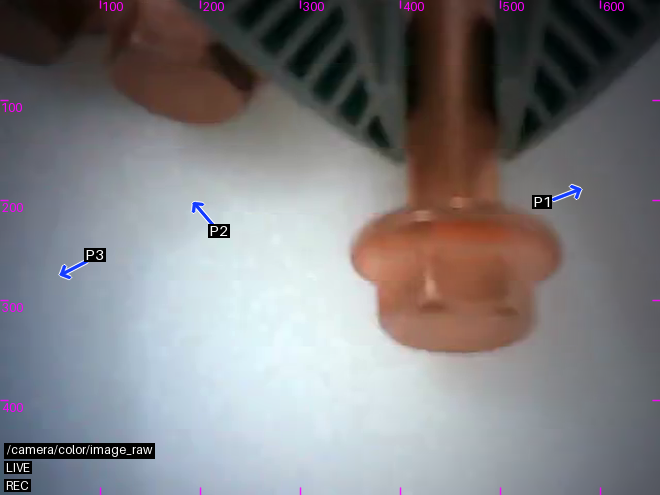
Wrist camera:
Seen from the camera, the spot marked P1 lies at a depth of 12.4 centimetres.
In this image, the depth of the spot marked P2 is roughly 13.3 centimetres.
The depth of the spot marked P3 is 14.3 centimetres.
